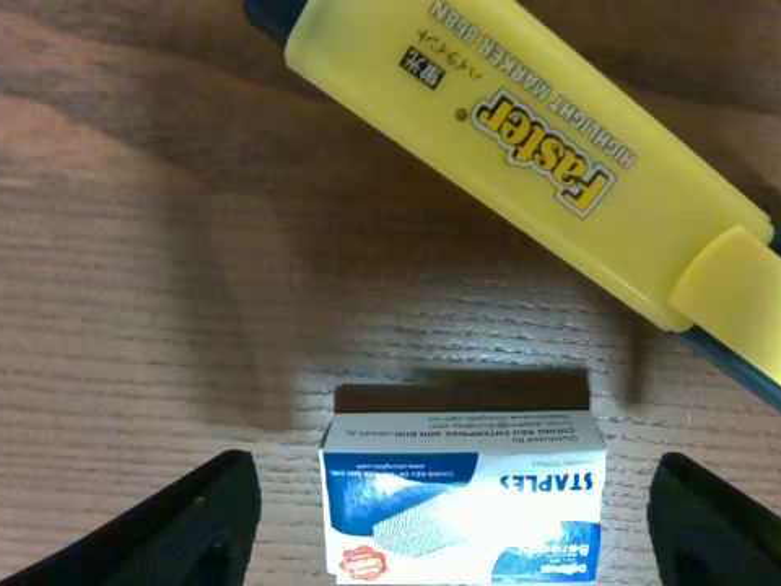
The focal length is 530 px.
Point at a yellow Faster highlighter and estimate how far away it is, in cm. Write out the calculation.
Pixel: (454, 72)
Endpoints: (536, 238), (632, 101)
Size in pixels = √((632 - 536)² + (238 - 101)²) = 167 px
True size ≈ 2.4 cm
Distance from the camera = focal length × true size / size in pixels = 530 × 2.4 / 167 = 7.6 cm
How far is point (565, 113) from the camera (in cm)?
7.5
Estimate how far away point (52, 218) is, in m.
0.094
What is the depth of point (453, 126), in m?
0.075
